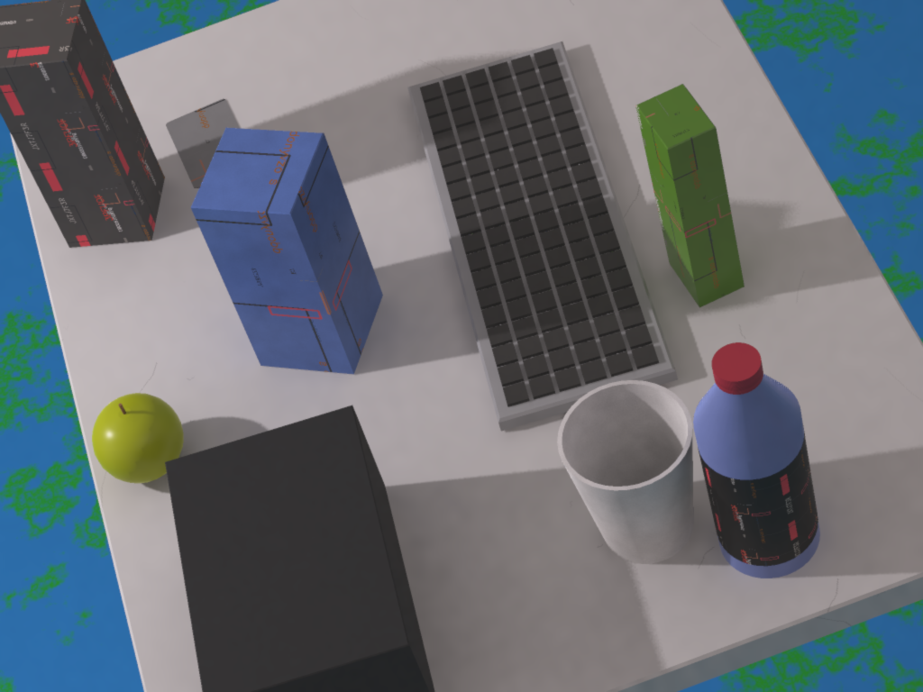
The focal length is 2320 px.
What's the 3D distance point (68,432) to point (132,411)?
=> 1.25 meters
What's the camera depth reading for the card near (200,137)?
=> 1.90 meters
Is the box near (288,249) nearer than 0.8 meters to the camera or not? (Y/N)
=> N
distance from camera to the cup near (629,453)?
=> 1.56 meters
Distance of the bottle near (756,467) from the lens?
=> 1.43 meters
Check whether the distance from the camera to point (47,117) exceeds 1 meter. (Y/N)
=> Y
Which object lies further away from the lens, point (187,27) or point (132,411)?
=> point (187,27)
